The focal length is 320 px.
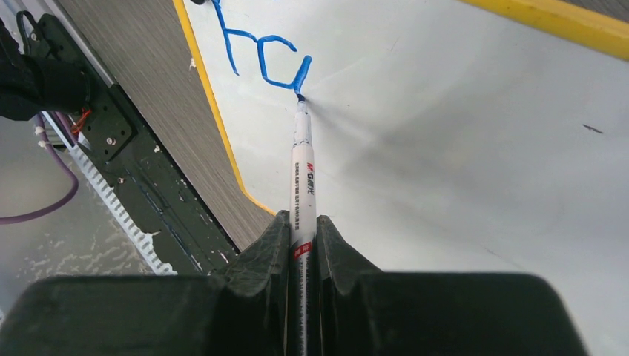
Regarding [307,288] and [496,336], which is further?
[307,288]

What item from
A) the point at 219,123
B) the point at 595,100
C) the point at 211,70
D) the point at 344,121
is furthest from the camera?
the point at 219,123

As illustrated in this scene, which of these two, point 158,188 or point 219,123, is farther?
point 158,188

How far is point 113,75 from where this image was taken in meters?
0.41

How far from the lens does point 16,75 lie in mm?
311

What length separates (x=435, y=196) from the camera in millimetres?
164

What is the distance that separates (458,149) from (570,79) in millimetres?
47

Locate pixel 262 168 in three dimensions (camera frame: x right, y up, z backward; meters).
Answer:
(-0.039, 0.011, -0.264)

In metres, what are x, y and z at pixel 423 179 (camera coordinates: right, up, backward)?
(0.056, 0.001, -0.158)

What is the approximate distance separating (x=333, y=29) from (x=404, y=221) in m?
0.13

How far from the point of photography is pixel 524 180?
12.1cm

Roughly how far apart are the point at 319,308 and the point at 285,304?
0.035 feet

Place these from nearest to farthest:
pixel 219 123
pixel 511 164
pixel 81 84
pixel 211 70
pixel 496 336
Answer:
pixel 496 336, pixel 511 164, pixel 211 70, pixel 219 123, pixel 81 84

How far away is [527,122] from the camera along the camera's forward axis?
101mm

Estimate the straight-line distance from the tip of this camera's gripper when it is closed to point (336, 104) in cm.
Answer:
5.5

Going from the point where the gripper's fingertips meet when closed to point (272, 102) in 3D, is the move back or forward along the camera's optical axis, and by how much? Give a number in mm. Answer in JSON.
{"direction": "forward", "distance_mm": 26}

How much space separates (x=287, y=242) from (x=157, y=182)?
360mm

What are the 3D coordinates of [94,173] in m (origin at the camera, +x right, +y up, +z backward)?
(-0.300, 0.011, -0.442)

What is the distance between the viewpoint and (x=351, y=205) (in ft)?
0.75

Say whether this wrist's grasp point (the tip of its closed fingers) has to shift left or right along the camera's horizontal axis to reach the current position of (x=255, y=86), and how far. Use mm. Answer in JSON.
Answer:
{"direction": "left", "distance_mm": 27}

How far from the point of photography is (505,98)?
9.8 cm

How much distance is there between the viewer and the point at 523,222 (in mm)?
141

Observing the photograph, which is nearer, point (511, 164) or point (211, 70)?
point (511, 164)

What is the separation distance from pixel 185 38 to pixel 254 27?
28.3 cm

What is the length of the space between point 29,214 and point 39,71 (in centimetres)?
26.4

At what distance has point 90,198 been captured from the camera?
1.482 feet

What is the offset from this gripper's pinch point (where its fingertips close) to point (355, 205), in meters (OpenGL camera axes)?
(0.034, 0.001, -0.075)
